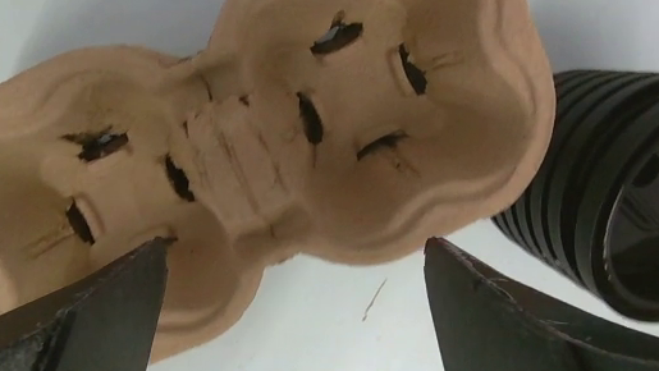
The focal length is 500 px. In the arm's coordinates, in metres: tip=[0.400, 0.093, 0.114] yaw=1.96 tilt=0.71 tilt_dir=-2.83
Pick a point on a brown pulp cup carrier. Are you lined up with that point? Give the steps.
Brown pulp cup carrier: pixel (361, 113)
Going straight down, the gripper lands at: (289, 231)
Error right in the picture: about 0.031 m
Error up in the picture: about 0.038 m
Picture right, in the arm's axes = (cos(yaw), sin(yaw)) = (cos(1.96), sin(1.96)) = (-0.379, 0.925)
Picture up, in the arm's axes = (-sin(yaw), cos(yaw)) = (-0.925, -0.379)
Move = error right * picture right + error up * picture up = 0.031 * (-0.379, 0.925) + 0.038 * (-0.925, -0.379) = (-0.047, 0.014) m
New position = tip + move = (0.400, 0.093) + (-0.047, 0.014) = (0.353, 0.107) m
Length of the move = sqrt((-0.047)^2 + 0.014^2) = 0.049 m
Lined up (within 0.02 m)? 0.049 >= 0.02, so no
